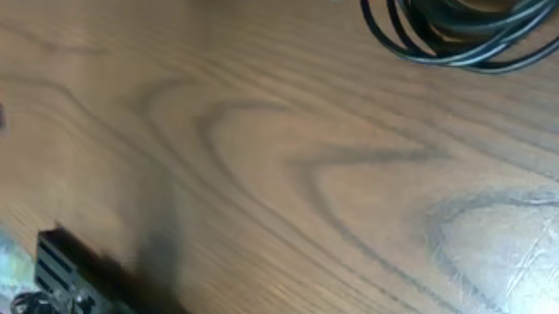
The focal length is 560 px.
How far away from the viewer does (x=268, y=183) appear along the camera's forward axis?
38.7cm

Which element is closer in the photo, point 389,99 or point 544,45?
point 544,45

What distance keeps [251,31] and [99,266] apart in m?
0.304

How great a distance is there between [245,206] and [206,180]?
49mm

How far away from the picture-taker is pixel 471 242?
0.277 meters

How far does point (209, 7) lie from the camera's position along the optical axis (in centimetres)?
42.5

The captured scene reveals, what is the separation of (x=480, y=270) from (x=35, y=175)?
0.554 m

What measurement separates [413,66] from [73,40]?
41.3 cm

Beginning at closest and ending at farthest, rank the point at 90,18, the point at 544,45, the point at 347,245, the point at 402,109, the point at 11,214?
the point at 544,45, the point at 402,109, the point at 347,245, the point at 90,18, the point at 11,214

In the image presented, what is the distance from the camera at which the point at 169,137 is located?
0.471 meters

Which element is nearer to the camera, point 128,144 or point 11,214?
point 128,144

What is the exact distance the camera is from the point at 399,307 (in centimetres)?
31.2

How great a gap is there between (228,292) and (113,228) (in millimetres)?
173

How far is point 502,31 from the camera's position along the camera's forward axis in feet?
0.792

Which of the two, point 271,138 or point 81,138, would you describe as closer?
point 271,138

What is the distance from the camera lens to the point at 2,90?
739 millimetres

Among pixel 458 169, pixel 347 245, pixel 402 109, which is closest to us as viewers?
pixel 458 169

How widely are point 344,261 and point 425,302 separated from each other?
5.9 cm

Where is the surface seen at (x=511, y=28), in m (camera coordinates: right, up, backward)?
(0.104, 0.058, -0.241)

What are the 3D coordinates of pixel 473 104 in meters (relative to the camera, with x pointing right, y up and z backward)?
(0.098, 0.026, -0.273)

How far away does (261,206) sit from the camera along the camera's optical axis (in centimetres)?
39.3

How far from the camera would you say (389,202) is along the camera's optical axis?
31.4cm

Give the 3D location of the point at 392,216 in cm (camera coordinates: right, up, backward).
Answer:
(6.5, -3.4, -31.3)
